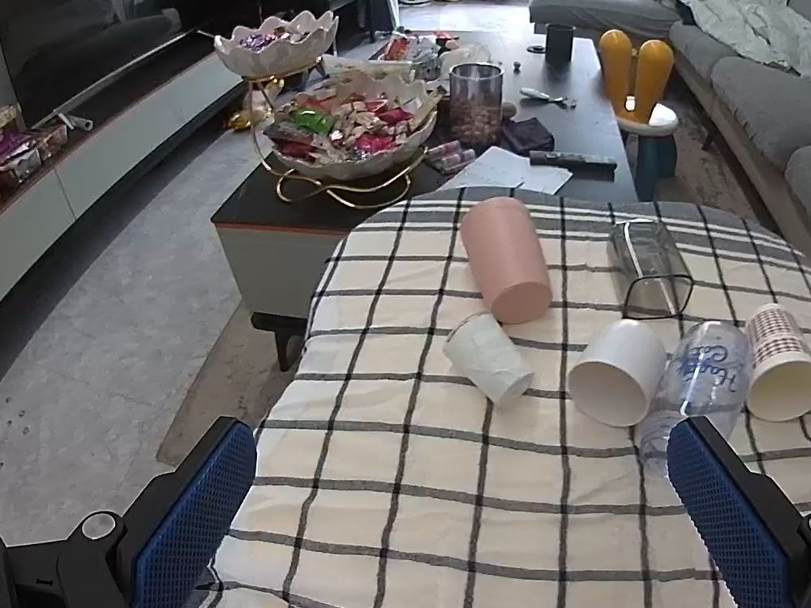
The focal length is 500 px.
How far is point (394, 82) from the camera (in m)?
0.844
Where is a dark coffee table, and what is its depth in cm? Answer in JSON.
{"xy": [581, 94], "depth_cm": 114.4}
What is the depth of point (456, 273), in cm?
50.8
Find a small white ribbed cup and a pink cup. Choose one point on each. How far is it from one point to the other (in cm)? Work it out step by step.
Small white ribbed cup: pixel (487, 357), depth ≈ 37.7 cm
Pink cup: pixel (507, 263), depth ≈ 43.4 cm
Gap across the image ≈ 7.6 cm
Depth gap = 43.4 - 37.7 = 5.7 cm
Distance = sqrt(gap across the image^2 + depth gap^2) = sqrt(7.6^2 + 5.7^2) = 9.5 cm
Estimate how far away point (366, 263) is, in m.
0.521
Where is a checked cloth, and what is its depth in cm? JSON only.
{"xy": [467, 540], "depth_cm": 30.6}
